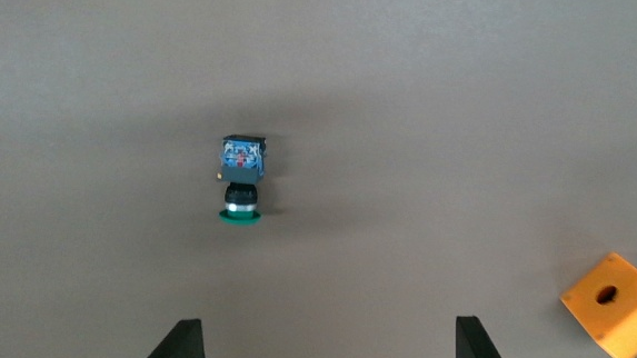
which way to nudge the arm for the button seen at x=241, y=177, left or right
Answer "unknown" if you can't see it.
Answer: left
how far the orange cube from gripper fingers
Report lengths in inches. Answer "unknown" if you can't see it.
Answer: ~12.5 inches
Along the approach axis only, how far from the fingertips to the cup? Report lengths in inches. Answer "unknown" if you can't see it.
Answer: unknown
